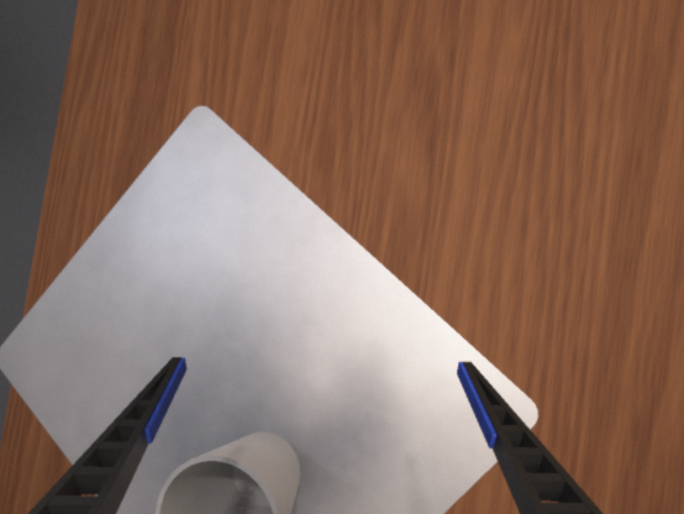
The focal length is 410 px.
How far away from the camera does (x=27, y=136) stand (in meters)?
1.33

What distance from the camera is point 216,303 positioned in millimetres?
319

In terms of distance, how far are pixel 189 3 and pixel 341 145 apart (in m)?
0.19

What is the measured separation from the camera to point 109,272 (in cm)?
33.9

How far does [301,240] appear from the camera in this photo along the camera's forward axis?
31.0cm

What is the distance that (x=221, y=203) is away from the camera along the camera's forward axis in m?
0.33

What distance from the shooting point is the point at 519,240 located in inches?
11.14

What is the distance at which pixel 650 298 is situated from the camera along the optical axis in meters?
0.27

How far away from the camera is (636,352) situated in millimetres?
266

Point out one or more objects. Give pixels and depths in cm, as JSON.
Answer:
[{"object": "cup", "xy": [230, 499], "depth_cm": 29.0}]

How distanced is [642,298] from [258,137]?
0.944 ft

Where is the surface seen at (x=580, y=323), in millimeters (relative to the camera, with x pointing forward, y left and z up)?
(273, -153, -43)

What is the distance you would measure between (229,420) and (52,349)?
0.17 m

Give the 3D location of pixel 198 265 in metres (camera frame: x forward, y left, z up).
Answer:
(0.325, 0.116, -0.006)

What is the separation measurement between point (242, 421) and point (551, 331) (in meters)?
0.23
